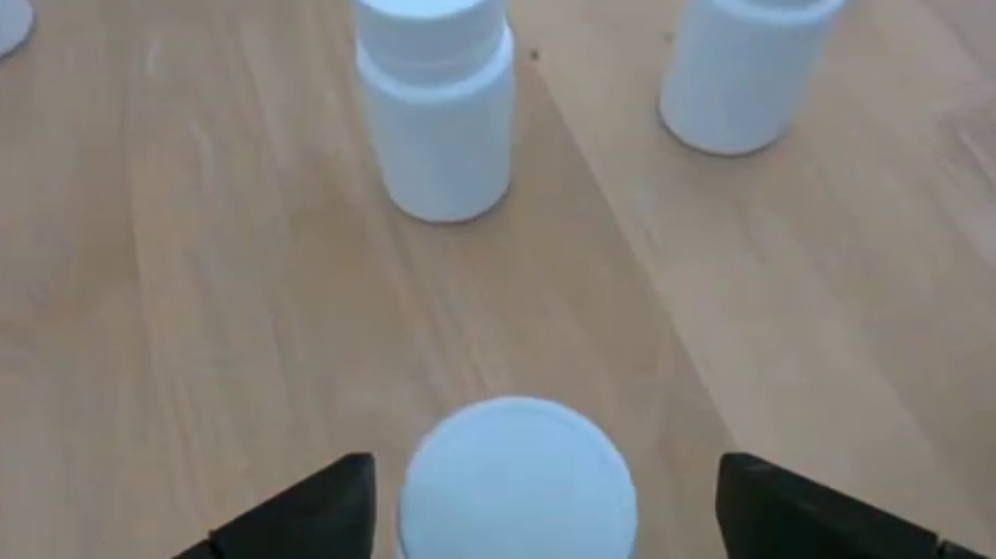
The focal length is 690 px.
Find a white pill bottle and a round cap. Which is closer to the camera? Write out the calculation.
White pill bottle: at (433, 33), depth ≈ 15.1 cm
Round cap: at (519, 493), depth ≈ 10.1 cm
Depths: 10.1 < 15.1
Closer: round cap
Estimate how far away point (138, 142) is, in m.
0.23
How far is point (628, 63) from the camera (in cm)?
23.4
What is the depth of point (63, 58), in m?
0.25
